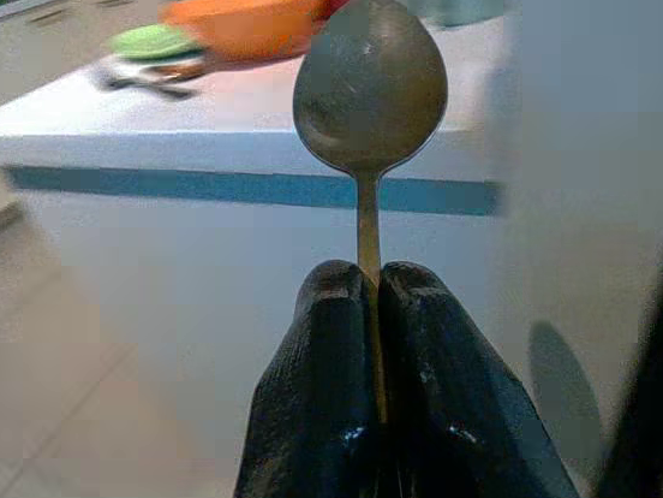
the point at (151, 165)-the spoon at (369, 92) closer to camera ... spoon at (369, 92)
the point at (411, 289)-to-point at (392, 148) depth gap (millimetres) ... 47
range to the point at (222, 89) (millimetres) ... 433
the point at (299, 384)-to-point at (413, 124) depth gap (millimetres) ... 65
